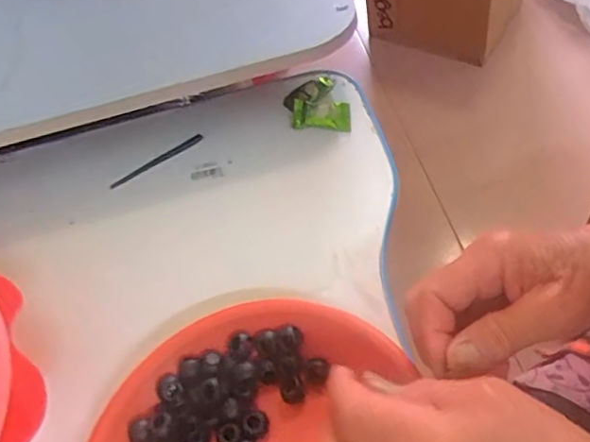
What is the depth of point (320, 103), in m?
0.469
